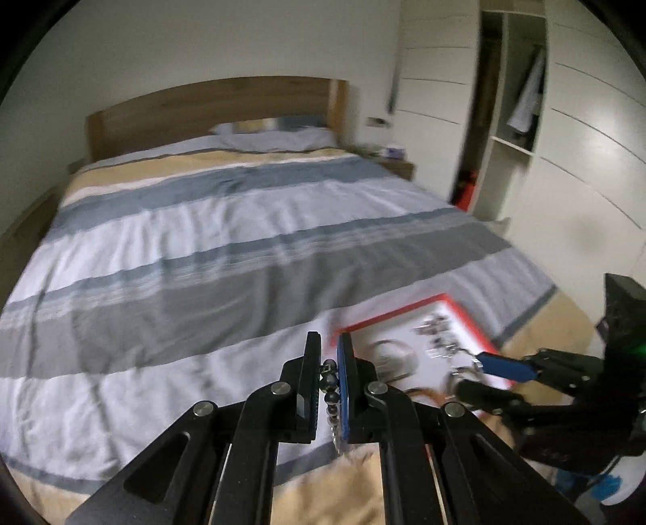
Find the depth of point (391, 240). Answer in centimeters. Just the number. 58.0
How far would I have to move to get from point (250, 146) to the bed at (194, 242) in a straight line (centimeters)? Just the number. 93.8
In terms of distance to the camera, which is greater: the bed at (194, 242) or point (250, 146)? point (250, 146)
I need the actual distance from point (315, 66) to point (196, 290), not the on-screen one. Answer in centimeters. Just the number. 172.8
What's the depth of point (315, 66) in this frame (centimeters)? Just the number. 128.2
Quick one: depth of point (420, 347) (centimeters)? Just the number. 35.4
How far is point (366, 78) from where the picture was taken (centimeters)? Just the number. 146.6
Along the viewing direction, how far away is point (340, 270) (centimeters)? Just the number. 47.7
